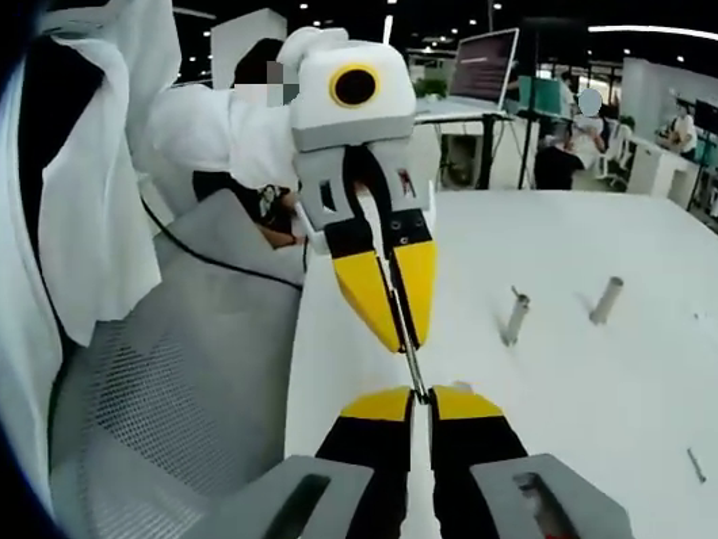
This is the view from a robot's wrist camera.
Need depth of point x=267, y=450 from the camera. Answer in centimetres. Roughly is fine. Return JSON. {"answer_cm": 23}
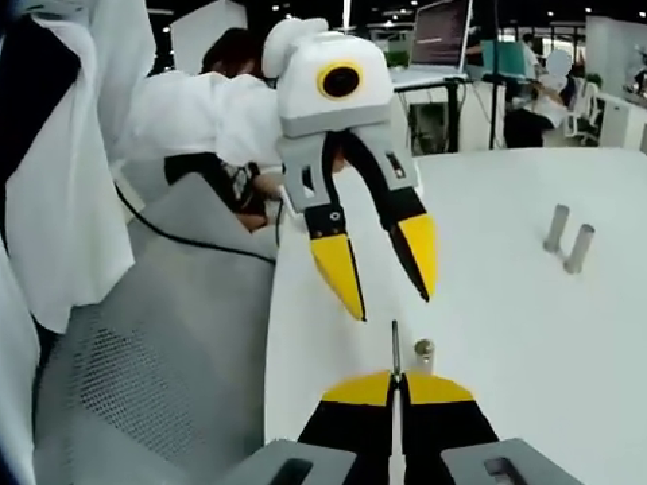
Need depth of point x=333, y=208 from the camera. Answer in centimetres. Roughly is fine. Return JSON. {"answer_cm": 17}
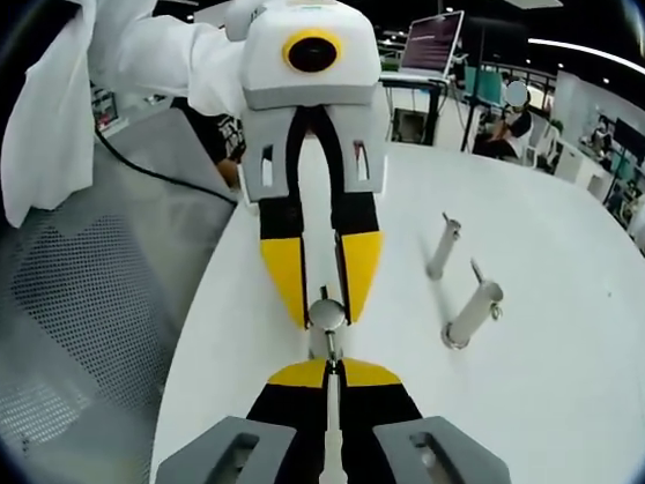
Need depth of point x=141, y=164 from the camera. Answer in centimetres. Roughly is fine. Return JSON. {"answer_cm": 21}
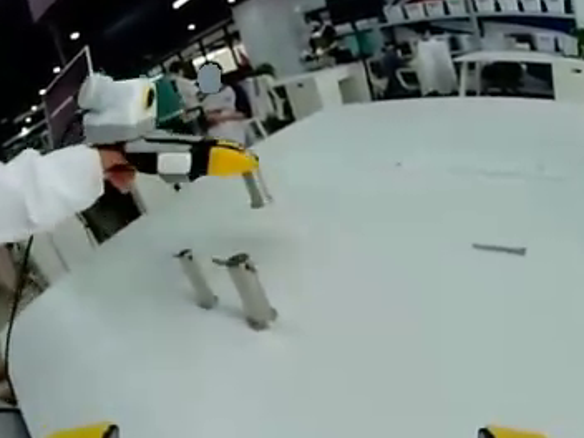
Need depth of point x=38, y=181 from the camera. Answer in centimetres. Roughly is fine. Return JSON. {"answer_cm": 28}
